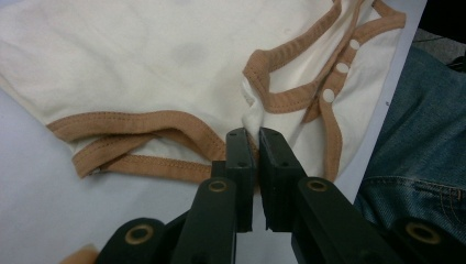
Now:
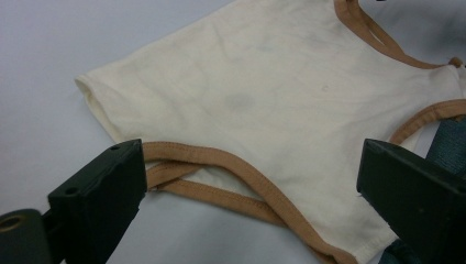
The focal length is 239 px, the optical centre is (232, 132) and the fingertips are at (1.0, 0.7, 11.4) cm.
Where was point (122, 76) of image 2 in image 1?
[24, 25]
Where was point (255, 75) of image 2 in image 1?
[206, 19]
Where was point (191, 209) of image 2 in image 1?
[146, 188]
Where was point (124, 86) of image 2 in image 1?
[29, 39]
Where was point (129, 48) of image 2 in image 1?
out of view
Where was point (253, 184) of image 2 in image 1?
[209, 146]
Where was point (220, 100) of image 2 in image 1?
[165, 53]
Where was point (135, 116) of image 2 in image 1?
[52, 81]
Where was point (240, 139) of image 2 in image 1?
[193, 98]
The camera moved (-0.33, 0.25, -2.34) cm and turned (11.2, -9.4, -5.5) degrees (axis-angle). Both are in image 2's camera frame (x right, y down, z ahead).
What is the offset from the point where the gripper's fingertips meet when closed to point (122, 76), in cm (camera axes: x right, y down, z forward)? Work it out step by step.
Match in image 1: (24, 25)
Lens distortion: small
Without the rotation = (24, 25) rotated by (-11.2, 9.4, 5.5) degrees = (102, 71)
Parallax in x = 102 - 122 = -20 px
Pixels from centre = 102 - 232 = -130 px
Depth = (focal length * move right - pixels from centre * move ahead) / parallax = (239 * (-0.33) - (-130) * (-2.34)) / (-20) = (-78.87 - 304.2) / (-20) = -383.07 / (-20) = 19.2 cm
Right of the camera = (x - centre x) * depth / focal length = (122 - 232) * 19.2 / 239 = -8.8 cm
Down from the camera = (y - centre y) * depth / focal length = (76 - 132) * 19.2 / 239 = -4.5 cm
Offset = (right, down, depth) - fingertips = (-8.8, -4.5, 19.2) - (1.0, 0.7, 11.4) = (-9.8, -5.2, 7.8) cm
Would closing now pinch that exact spot? no
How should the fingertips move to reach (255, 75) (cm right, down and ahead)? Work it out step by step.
Match in image 1: (206, 19)
Lens distortion: small
Without the rotation = (206, 19) rotated by (-11.2, 9.4, 5.5) degrees = (254, 72)
Parallax in y = 72 - 75 = -3 px, too small to triangulate
Depth by eye ≈ 21.1 cm
Right of the camera = (x - centre x) * depth / focal length = (255 - 232) * 21.1 / 239 = 2.0 cm
Down from the camera = (y - centre y) * depth / focal length = (75 - 132) * 21.1 / 239 = -5.0 cm
Offset = (right, down, depth) - fingertips = (2.0, -5.0, 21.1) - (1.0, 0.7, 11.4) = (1.0, -5.7, 9.7) cm
Would closing now pinch that exact spot? no
